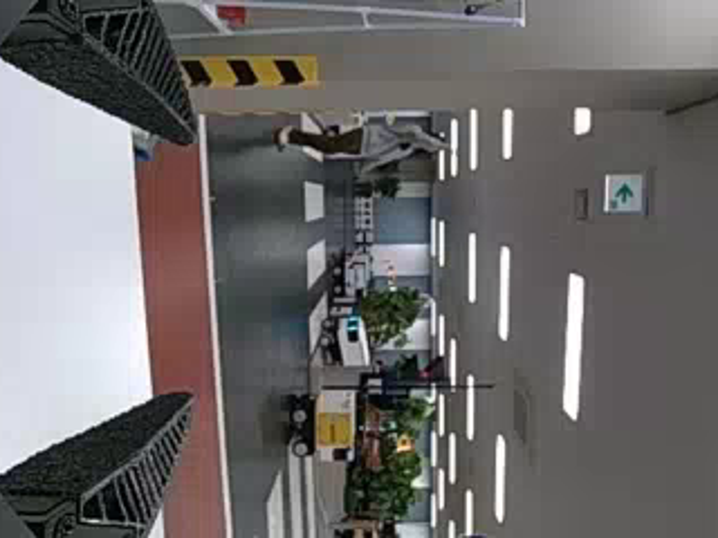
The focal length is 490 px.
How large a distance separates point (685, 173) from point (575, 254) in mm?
1597

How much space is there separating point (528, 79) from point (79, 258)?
6.658 feet

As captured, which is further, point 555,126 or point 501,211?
point 501,211

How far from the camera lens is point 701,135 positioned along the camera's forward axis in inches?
93.21

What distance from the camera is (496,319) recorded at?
6.945 meters

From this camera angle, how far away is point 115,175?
476 mm

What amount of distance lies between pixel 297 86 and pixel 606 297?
2.700 meters

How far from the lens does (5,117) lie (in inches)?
13.63

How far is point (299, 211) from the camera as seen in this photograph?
20.486ft

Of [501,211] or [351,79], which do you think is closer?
[351,79]

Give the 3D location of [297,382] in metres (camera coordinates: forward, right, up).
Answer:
(5.797, -0.716, -1.338)

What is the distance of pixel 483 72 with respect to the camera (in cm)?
192.4

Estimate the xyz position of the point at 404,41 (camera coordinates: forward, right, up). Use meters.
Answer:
(1.915, 0.186, 0.907)

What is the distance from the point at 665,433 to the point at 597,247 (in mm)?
1444

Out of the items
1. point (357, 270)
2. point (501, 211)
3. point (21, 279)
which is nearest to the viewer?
point (21, 279)

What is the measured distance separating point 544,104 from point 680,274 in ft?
3.956

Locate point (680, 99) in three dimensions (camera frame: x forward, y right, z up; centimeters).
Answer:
(233.7, 162.9, 85.8)

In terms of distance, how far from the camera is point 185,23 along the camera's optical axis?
191.7 cm

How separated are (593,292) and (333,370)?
13.050ft

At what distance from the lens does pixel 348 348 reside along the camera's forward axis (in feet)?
23.937

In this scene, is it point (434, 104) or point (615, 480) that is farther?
point (615, 480)

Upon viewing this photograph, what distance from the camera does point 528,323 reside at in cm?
546.9

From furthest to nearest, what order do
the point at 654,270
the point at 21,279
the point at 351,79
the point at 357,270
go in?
the point at 357,270 → the point at 654,270 → the point at 351,79 → the point at 21,279
